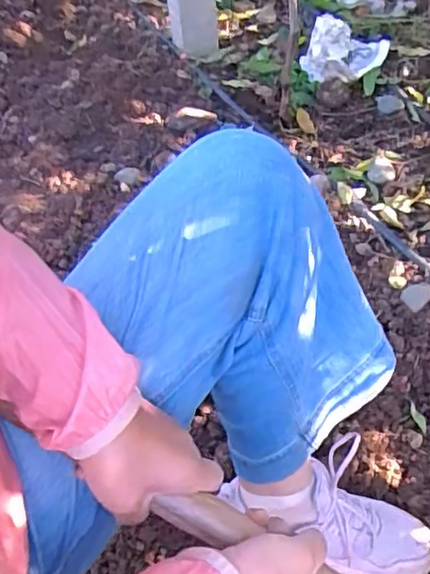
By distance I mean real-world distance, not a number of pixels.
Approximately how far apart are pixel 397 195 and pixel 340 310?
642 millimetres

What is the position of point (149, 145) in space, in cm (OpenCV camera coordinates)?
(-13.3, -29.2, 123.2)

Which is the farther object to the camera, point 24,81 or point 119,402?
point 24,81

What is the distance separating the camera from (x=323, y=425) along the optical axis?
62.6 centimetres

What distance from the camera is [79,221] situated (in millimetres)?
1142

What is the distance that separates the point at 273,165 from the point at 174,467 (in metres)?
0.24

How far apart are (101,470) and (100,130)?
1.06m

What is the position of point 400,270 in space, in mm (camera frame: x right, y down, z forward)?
(323, -28, 1002)

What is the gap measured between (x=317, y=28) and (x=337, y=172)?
35.9cm

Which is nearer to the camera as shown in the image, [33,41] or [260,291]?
[260,291]

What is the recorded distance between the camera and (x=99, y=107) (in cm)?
136.6

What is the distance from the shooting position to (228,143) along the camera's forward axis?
469 mm

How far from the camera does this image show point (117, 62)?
1548 mm

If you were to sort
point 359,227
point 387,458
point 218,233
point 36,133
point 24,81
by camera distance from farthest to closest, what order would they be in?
point 24,81
point 36,133
point 359,227
point 387,458
point 218,233

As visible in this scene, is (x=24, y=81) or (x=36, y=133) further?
(x=24, y=81)

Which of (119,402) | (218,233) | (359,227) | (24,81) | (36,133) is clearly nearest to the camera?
(119,402)

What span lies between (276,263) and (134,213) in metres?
0.12

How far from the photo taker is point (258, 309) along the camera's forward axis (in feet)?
1.53

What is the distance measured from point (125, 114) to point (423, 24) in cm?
82.3

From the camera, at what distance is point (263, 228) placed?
456 millimetres

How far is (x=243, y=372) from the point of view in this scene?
1.707ft

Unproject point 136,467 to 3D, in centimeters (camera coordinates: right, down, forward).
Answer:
(-5.2, 12.1, 39.6)

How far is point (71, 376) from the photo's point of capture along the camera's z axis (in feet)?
1.25
